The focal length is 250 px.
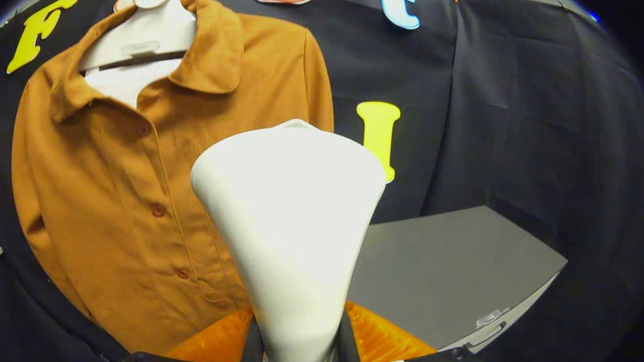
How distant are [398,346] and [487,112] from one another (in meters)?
1.044

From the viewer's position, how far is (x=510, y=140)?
76.6 centimetres

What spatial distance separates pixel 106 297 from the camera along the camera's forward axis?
18.8cm

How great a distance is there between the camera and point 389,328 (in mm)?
97

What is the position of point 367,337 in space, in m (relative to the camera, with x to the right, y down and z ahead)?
(0.022, 0.078, 0.091)

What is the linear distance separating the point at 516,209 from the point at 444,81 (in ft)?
2.081

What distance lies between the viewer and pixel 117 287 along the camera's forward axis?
19.9 centimetres

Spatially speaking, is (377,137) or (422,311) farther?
(377,137)

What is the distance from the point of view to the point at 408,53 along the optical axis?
2.473ft

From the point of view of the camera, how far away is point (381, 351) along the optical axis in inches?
3.08

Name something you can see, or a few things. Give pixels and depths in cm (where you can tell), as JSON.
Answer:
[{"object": "white hanger", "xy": [144, 37]}, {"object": "orange-brown shirt", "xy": [123, 182]}, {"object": "black cloth wall", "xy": [535, 112]}, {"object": "white garment steamer", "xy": [291, 221]}, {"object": "grey table", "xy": [459, 268], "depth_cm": 34.3}]

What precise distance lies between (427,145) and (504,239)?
1.989ft

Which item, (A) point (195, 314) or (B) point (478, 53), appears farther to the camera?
(B) point (478, 53)

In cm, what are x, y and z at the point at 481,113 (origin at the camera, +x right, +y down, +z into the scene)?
(63.7, -32.1, 83.9)

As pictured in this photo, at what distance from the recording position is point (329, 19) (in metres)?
0.607

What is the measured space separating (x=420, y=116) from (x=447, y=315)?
80.4cm

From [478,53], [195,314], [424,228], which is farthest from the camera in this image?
[478,53]

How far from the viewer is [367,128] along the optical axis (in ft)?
2.591
